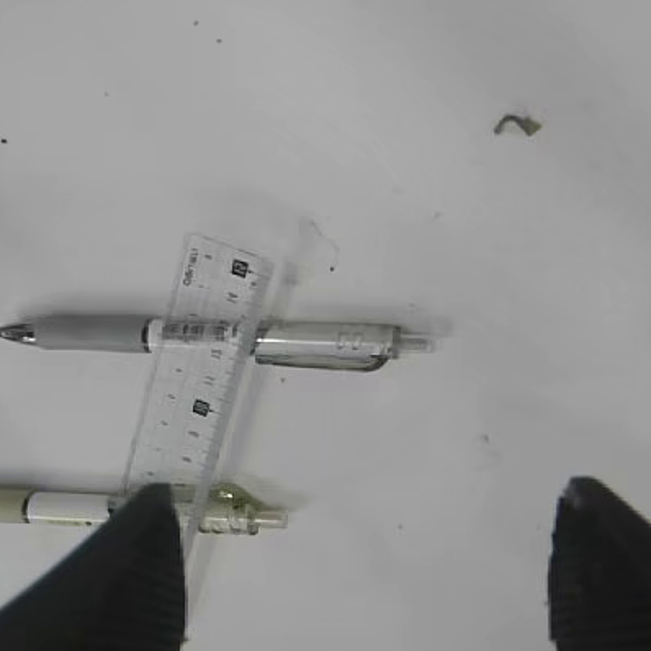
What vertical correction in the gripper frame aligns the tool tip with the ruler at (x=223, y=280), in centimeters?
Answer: down 2.1 cm
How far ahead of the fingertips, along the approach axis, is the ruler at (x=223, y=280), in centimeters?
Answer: 15.3 cm
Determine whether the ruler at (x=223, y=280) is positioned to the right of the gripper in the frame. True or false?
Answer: false
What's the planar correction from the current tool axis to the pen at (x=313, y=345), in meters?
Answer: left 0.013 m; down 0.038 m
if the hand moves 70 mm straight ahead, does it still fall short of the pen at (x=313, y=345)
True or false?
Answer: true
